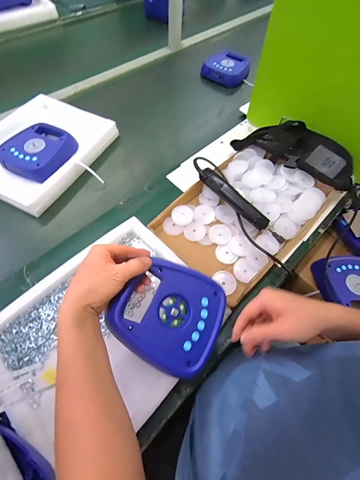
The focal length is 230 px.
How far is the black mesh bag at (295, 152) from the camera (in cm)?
59.0
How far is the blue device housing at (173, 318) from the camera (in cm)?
36.6
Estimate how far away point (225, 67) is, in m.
0.86
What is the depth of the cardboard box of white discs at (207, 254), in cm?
54.9
